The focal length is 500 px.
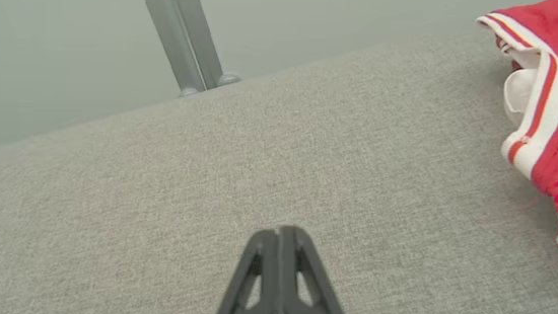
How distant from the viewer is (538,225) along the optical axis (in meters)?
0.222

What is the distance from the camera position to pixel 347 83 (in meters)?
0.372

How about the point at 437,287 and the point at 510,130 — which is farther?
the point at 510,130

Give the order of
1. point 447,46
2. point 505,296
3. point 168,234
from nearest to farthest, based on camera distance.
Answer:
1. point 505,296
2. point 168,234
3. point 447,46

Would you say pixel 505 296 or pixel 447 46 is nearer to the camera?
pixel 505 296

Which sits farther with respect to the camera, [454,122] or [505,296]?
[454,122]

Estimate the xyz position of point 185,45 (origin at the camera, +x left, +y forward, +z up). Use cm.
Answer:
(13.0, 70.1, 15.3)

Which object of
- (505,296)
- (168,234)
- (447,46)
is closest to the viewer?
(505,296)

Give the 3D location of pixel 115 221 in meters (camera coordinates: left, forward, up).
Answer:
(0.097, 0.291, -0.039)

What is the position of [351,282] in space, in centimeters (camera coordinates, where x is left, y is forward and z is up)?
(-3.2, 21.6, -5.5)

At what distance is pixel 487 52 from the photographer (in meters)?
0.367

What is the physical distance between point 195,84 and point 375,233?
54.2cm

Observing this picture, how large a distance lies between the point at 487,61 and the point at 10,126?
65.7 cm

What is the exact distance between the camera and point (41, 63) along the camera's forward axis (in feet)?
2.251

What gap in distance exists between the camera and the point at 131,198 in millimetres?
308

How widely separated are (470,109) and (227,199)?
6.10 inches

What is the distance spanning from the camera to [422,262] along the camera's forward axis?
0.218 meters

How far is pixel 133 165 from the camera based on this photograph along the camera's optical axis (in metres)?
0.344

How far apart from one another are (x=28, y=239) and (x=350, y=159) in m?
0.203

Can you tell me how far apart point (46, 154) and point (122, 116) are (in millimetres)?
69

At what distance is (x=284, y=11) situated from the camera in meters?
0.701

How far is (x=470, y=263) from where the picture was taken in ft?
0.696

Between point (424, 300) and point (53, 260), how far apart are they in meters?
0.203
